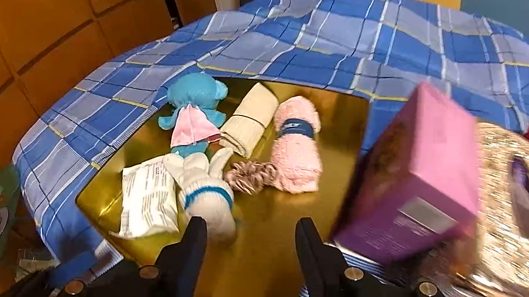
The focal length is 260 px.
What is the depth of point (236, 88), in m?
0.380
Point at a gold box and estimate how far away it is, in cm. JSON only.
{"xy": [272, 238], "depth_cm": 24.4}
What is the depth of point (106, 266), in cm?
25.1
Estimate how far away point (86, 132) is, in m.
0.473
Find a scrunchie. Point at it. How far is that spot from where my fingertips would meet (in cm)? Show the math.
Where the fingertips would meet: pixel (252, 226), depth ≈ 12.9 cm
Scrunchie: pixel (250, 175), depth ≈ 24.5 cm
Ahead = object depth − fingertip depth = 24.5 − 12.9 = 11.6 cm
Right of the fingertips ≈ -0.1 cm
Down from the fingertips ≈ -1.7 cm
Distance = √(ahead² + right² + down²) = √(11.6² + (-0.1)² + (-1.7)²) = 11.7 cm
